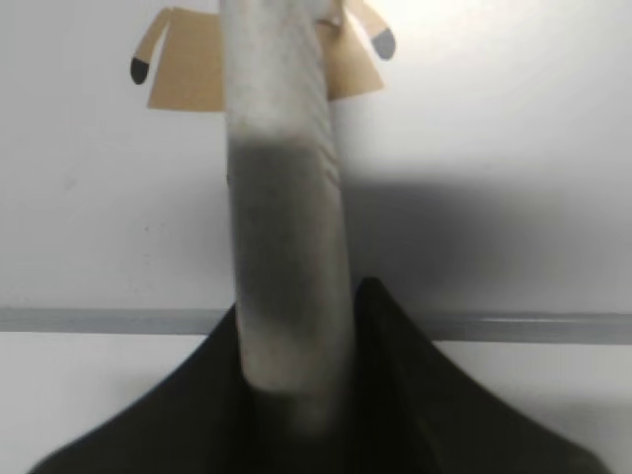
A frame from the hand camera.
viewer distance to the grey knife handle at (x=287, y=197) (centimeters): 8.6
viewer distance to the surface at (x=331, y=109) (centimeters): 11.9
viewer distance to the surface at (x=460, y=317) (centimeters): 12.4
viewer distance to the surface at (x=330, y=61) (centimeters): 11.6
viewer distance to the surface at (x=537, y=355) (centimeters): 12.8
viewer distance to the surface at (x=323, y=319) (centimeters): 8.8
